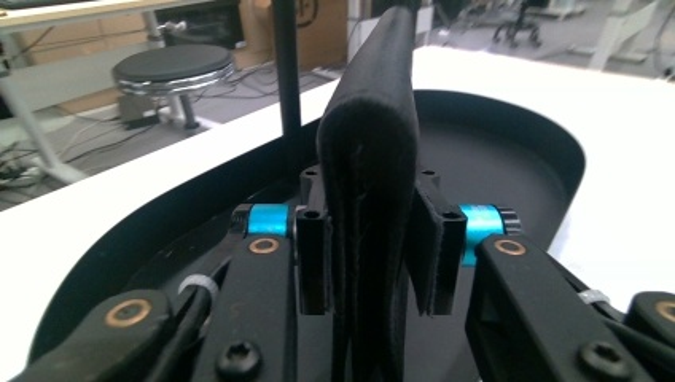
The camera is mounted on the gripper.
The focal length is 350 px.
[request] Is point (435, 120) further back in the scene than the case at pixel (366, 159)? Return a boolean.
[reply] True
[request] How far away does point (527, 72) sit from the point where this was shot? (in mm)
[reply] 409 mm.
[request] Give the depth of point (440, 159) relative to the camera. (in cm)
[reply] 24.7 cm.
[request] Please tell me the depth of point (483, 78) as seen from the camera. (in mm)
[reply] 395 mm.
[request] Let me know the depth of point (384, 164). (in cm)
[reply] 7.4 cm.
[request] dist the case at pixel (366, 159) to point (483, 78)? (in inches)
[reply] 14.9 in.
